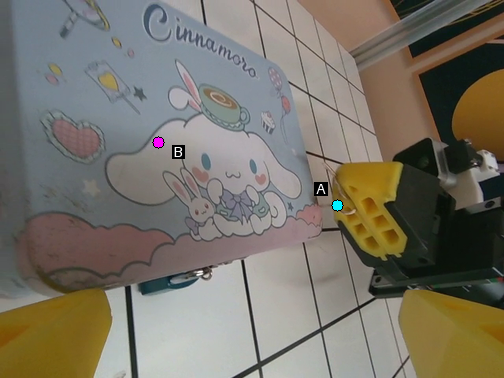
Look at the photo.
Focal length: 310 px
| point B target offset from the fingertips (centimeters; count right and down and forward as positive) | -3.9, -3.4, +5.4 |
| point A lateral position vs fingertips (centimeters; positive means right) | +5.7 |
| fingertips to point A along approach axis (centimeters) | 11.7 |
